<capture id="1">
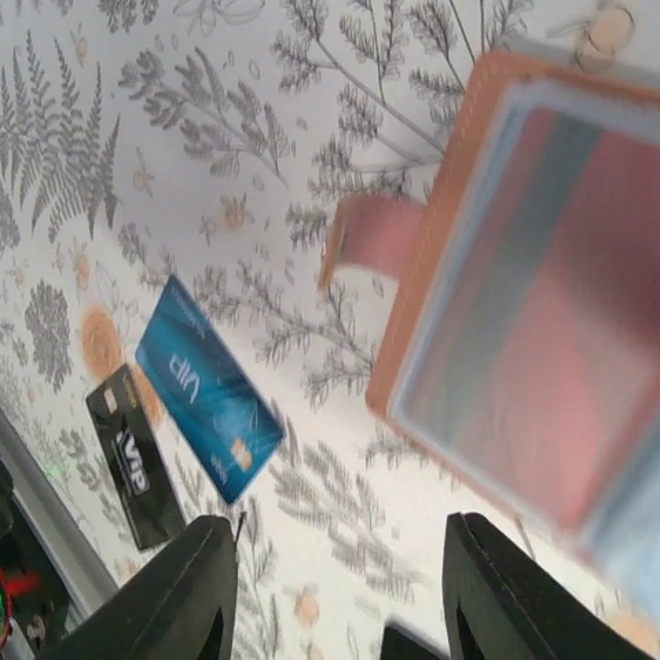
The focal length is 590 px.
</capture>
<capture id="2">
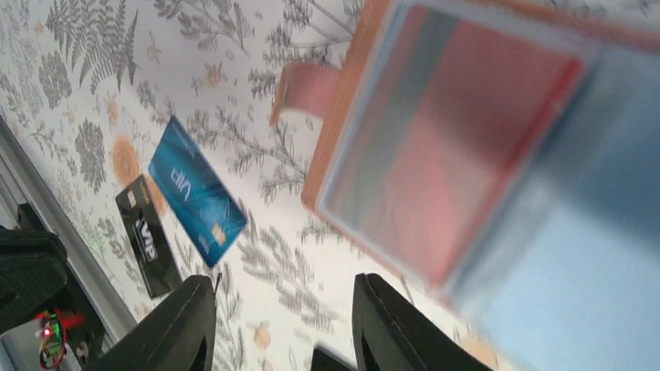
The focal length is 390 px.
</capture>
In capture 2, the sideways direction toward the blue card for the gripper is left.
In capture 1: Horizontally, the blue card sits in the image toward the left.
